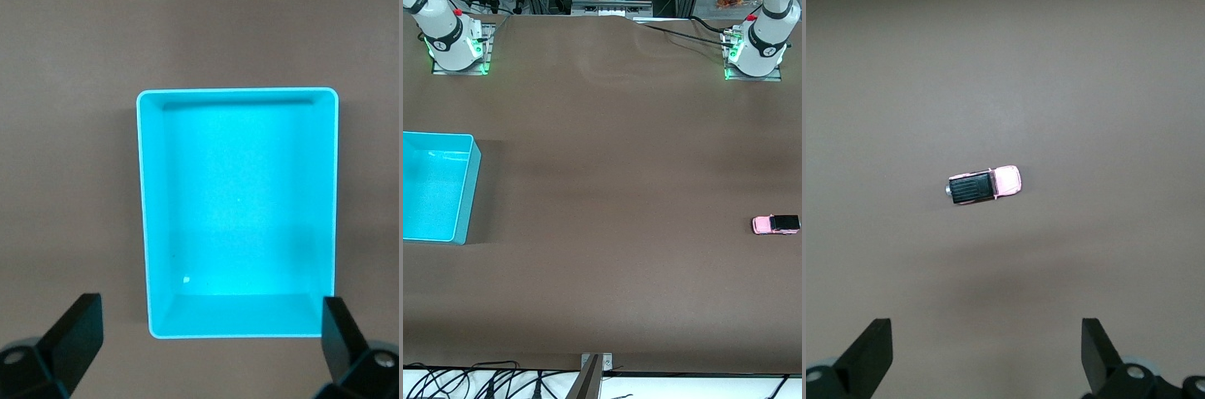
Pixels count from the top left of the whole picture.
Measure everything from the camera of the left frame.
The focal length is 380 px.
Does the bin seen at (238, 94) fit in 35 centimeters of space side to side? yes
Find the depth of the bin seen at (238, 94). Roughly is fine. About 47 centimeters from the camera.
